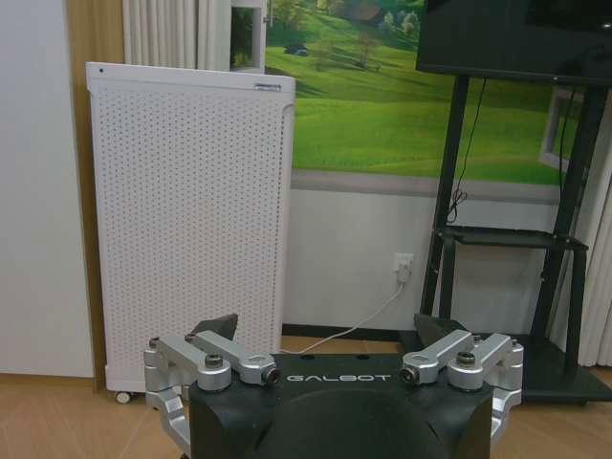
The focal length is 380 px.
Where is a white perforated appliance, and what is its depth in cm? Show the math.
Pixel: (192, 143)
Edges: (98, 227), (286, 227)
Size in pixels = 286 − 98 = 188 px
Real size ≈ 55.0 cm
Distance from the camera = focal length × real size ÷ size in pixels = 380 × 55.0 ÷ 188 = 111.2 cm
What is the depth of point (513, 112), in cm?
153.2
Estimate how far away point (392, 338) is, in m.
1.774
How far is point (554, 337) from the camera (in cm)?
169.7
